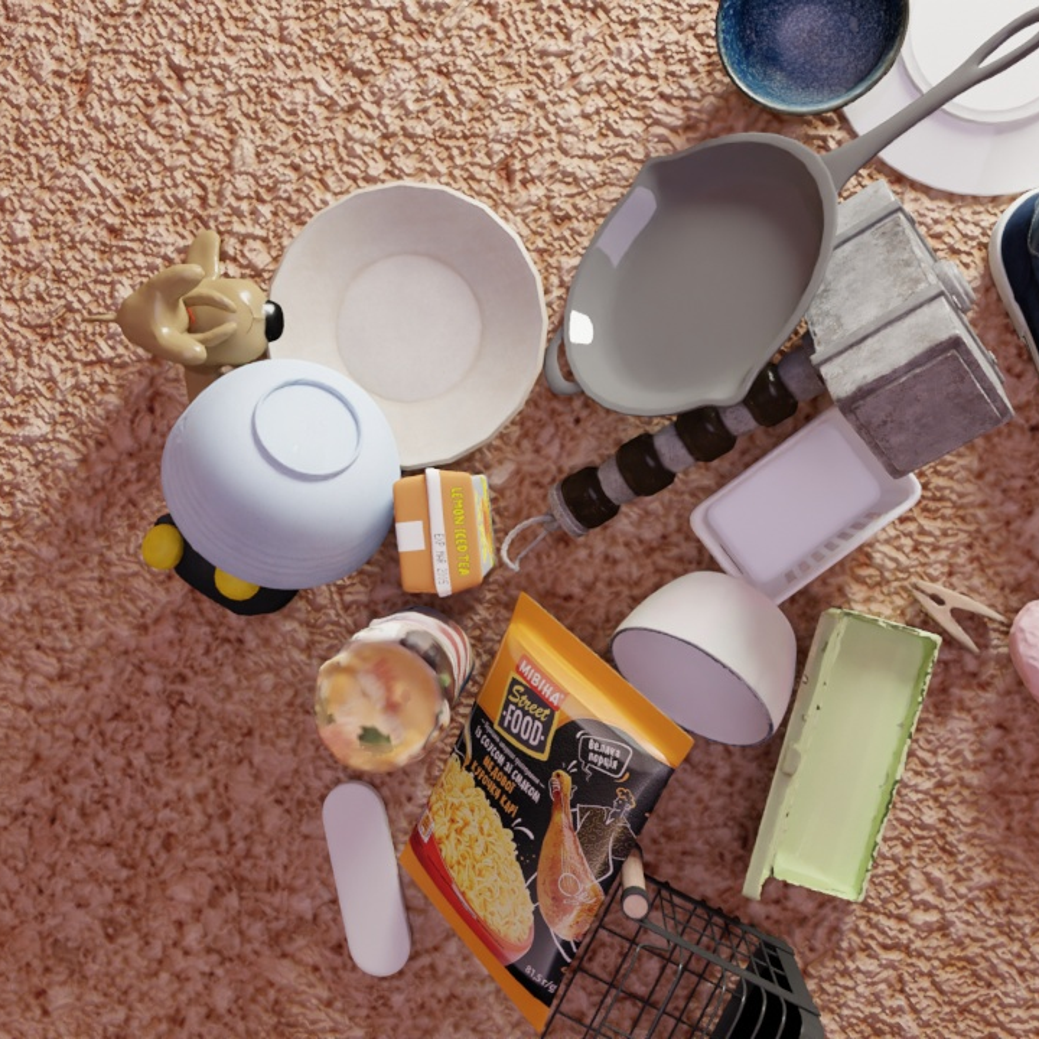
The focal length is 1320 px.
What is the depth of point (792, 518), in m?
0.83
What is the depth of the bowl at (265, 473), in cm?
80.6
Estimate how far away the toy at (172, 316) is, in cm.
85.5
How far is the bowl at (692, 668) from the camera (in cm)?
83.8
